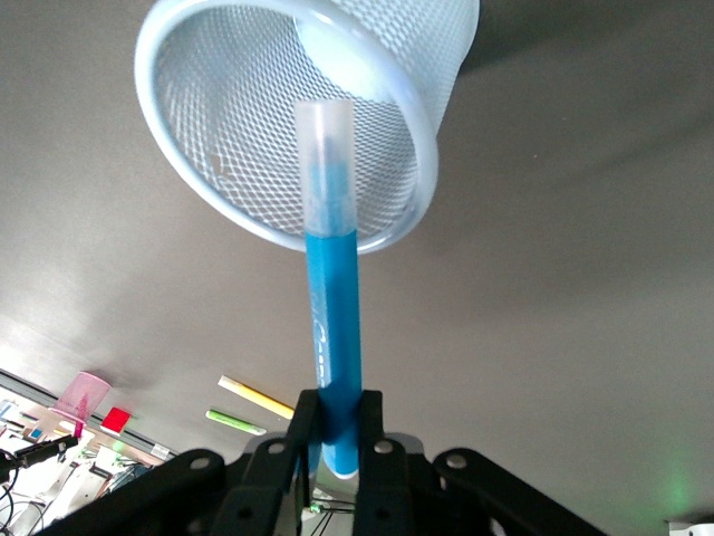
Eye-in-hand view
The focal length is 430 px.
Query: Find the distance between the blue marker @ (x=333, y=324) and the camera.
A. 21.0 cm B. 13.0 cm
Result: B. 13.0 cm
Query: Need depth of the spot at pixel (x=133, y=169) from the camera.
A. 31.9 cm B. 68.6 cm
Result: A. 31.9 cm
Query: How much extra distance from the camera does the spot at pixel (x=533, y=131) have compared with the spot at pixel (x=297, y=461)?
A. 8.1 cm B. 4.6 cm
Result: A. 8.1 cm
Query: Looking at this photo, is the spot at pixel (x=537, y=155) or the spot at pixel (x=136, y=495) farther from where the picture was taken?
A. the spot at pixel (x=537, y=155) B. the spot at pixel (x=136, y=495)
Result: A. the spot at pixel (x=537, y=155)
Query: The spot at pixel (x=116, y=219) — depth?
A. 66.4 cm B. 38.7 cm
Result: B. 38.7 cm
